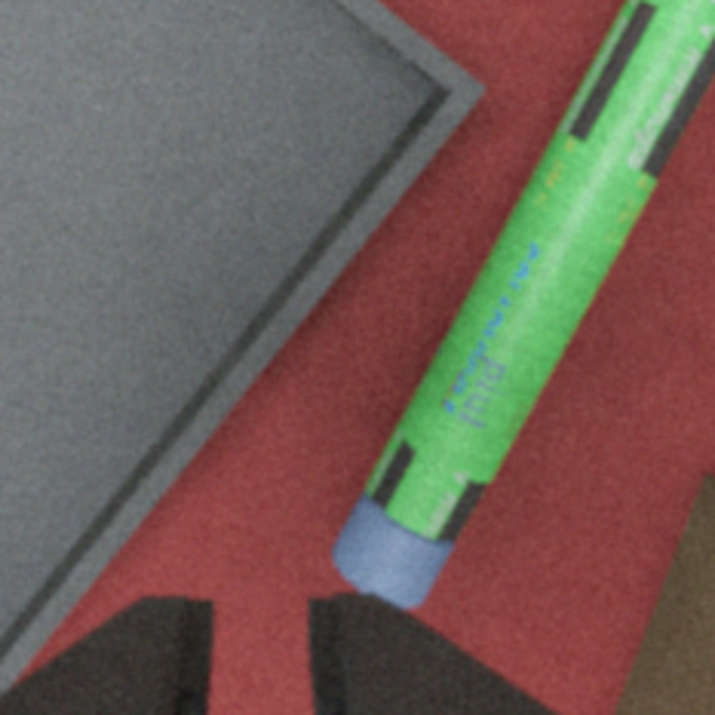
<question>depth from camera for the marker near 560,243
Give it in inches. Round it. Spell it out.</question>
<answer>Seven inches</answer>
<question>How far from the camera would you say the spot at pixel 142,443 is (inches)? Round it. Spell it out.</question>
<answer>Eight inches</answer>
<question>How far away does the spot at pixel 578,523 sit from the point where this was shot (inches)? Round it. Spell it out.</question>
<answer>Eight inches</answer>
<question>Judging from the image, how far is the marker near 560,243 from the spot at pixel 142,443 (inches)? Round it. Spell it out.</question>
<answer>Three inches</answer>
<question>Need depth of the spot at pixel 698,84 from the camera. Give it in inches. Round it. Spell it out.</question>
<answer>Seven inches</answer>
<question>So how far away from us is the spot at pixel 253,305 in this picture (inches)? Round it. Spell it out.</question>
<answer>Seven inches</answer>
